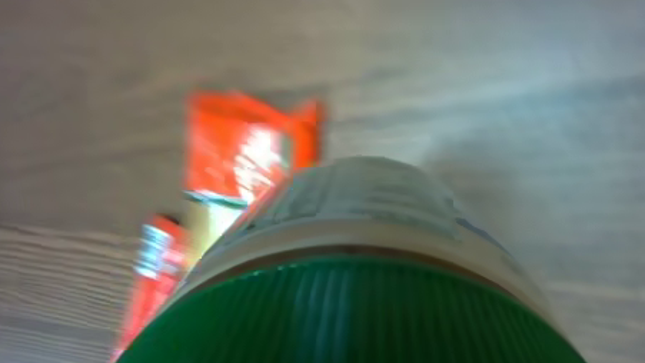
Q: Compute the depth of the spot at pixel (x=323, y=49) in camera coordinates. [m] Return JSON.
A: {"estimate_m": 0.294}
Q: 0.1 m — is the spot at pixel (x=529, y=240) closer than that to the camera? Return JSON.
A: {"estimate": false}
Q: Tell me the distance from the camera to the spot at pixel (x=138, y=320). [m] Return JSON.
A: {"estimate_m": 0.328}
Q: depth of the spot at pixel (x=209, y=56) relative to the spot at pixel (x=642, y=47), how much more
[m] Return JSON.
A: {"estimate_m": 0.086}
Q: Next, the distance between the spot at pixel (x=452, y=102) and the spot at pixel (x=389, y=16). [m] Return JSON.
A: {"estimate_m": 0.065}
